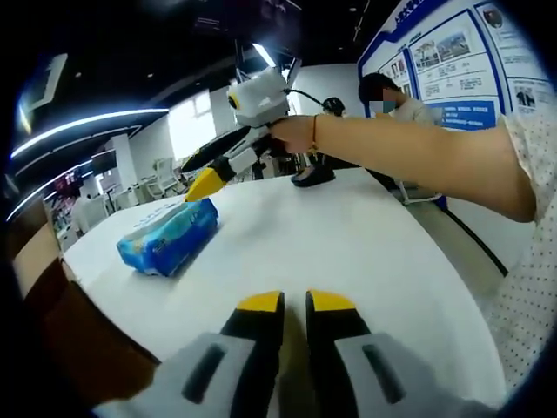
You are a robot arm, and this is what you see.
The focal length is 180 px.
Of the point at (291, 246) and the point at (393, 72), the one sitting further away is the point at (393, 72).
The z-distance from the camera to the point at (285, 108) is 21.9 cm.
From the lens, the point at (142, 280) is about 16.3 cm away.
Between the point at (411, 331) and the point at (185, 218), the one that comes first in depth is the point at (411, 331).
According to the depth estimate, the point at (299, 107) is 360.6 cm from the camera.
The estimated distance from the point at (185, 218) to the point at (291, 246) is 13.4 cm.
